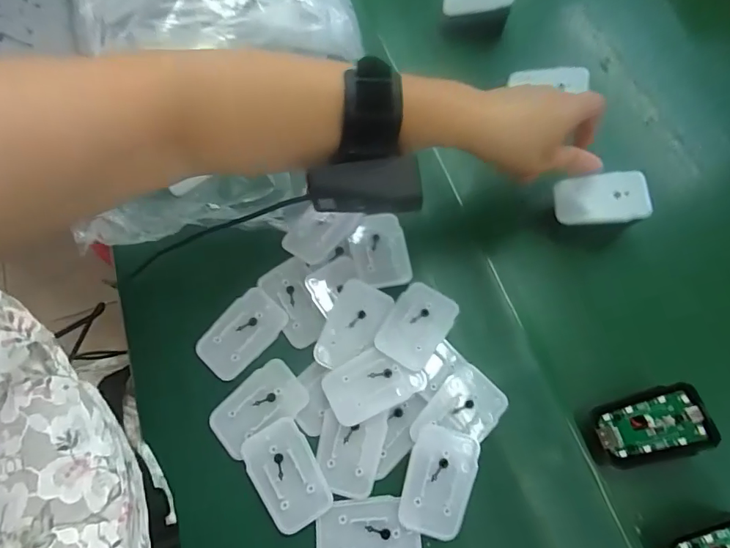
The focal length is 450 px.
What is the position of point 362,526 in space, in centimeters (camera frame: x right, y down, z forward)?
(-0.2, 17.2, 31.0)

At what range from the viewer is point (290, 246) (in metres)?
0.38

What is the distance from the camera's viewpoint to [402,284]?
0.36 metres

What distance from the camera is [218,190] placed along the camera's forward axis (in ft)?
1.30

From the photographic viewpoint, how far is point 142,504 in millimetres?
230

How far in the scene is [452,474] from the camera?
0.31 m

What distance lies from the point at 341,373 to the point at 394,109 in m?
0.19

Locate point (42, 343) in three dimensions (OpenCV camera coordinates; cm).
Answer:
(-13.7, 2.9, 19.2)

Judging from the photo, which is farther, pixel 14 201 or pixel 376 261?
pixel 376 261

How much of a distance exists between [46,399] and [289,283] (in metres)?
0.20

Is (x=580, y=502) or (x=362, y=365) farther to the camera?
(x=580, y=502)

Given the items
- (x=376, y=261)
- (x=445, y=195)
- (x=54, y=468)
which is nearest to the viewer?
(x=54, y=468)

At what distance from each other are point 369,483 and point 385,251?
0.17 meters

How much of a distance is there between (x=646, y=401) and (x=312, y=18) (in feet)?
1.36

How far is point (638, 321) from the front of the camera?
710 millimetres

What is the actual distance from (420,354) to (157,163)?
21.5 cm

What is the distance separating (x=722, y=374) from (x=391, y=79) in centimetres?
67.8

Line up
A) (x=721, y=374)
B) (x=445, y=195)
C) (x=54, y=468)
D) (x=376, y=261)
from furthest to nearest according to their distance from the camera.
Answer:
(x=721, y=374) > (x=445, y=195) > (x=376, y=261) > (x=54, y=468)

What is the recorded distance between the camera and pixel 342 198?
0.937 ft

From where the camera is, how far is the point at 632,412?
12.49 inches

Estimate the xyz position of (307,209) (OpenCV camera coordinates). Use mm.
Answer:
(-48, -55, 382)

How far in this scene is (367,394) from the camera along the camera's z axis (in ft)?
1.07
